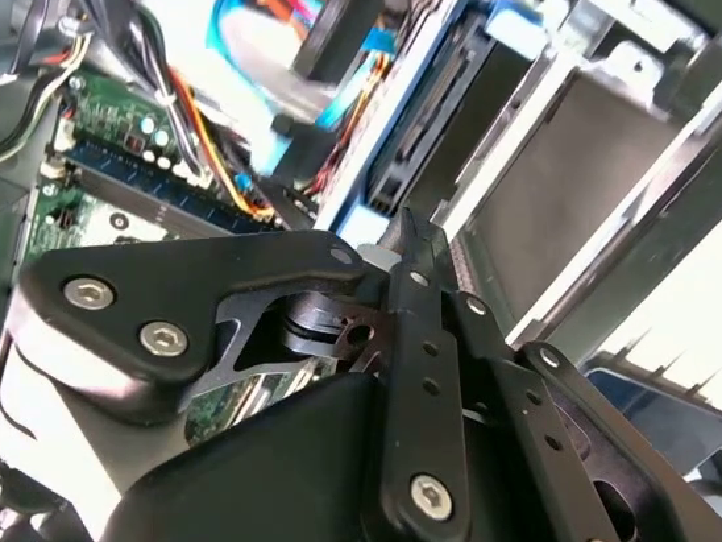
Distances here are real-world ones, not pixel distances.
Please compute the straight-line distance between pixel [384, 45] and pixel [231, 137].
About 100mm.
Compute the depth of pixel [656, 153] in camera coordinates.
About 181mm.
Compute the norm of the vector from pixel [656, 153] to pixel [609, 344].
About 251mm.
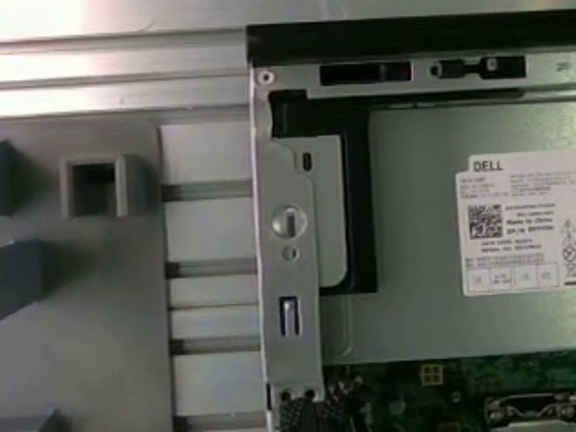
Please compute the straight-line distance between pixel [516, 149] and pixel [527, 204].
About 17mm.
Compute the depth of pixel [516, 149] in camera coordinates.
About 219mm.
Compute the norm of the vector from pixel [331, 59] to pixel [213, 35].
About 180mm.
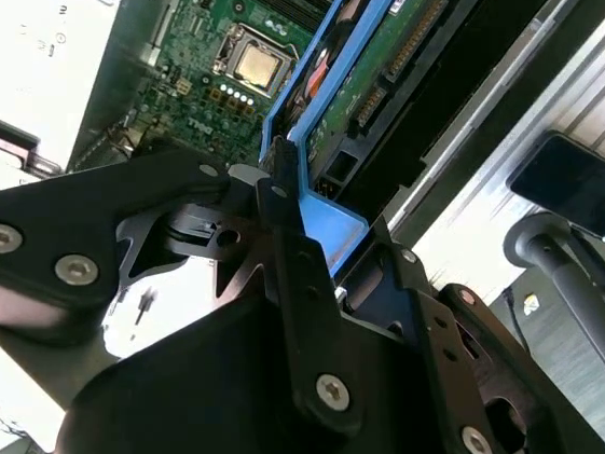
Please compute the straight-line distance between pixel [372, 214] and pixel [218, 339].
About 79mm.
Compute the depth of pixel [499, 211] in camera coordinates.
About 525mm.
Compute the norm of the vector from pixel [22, 167] to pixel [282, 345].
About 304mm.
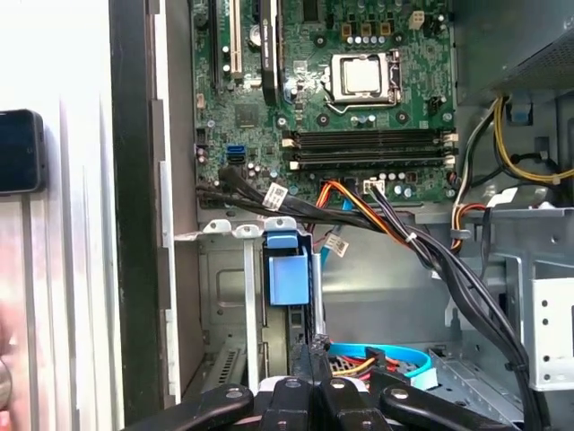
Please compute the straight-line distance between pixel [380, 340] and pixel [383, 263].
About 77mm.
Compute the depth of pixel [383, 263] in camera coordinates.
About 354mm.
Compute the norm of the vector from pixel [32, 170] to pixel [172, 30].
About 190mm.
